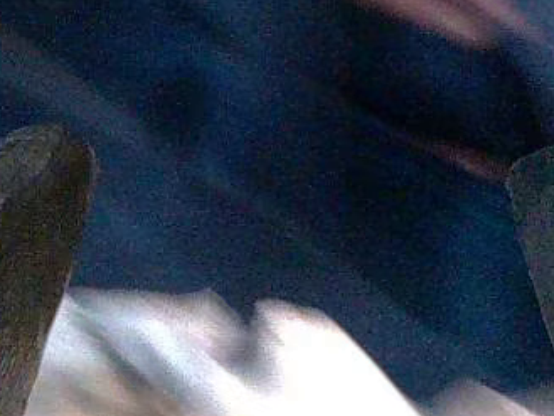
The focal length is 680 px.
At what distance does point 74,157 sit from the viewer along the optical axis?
0.301 ft

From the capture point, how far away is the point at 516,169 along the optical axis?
11.0cm

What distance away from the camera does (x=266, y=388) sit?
844 mm

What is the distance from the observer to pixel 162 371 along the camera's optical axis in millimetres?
828

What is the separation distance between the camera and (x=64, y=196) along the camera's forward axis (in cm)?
8.8

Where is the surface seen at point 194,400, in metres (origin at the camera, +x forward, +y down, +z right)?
(0.821, 0.225, -0.098)

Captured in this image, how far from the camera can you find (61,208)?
87 mm

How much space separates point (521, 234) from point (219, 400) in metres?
0.760

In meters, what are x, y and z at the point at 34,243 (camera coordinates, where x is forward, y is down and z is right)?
(0.079, 0.004, -0.028)

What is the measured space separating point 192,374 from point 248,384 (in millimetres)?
68

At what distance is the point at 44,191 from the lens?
80 millimetres

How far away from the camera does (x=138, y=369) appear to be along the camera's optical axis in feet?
2.696

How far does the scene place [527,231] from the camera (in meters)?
0.104

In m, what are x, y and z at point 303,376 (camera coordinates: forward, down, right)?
(0.859, 0.206, 0.033)

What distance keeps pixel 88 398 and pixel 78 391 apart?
0.014m
